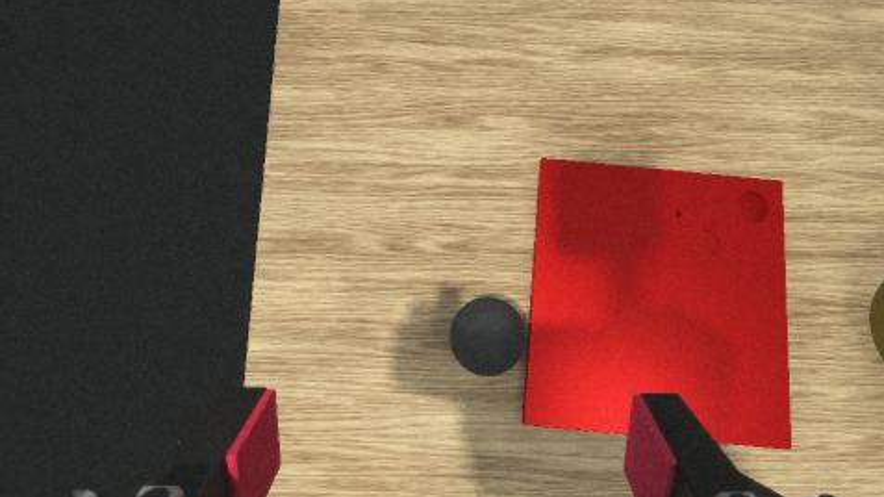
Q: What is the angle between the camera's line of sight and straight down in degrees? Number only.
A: 7
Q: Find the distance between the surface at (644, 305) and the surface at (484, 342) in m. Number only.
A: 0.137
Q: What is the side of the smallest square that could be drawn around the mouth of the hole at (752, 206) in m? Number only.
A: 0.027
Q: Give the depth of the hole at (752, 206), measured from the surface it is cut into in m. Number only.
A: 0.010
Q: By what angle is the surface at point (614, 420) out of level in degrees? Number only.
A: 0
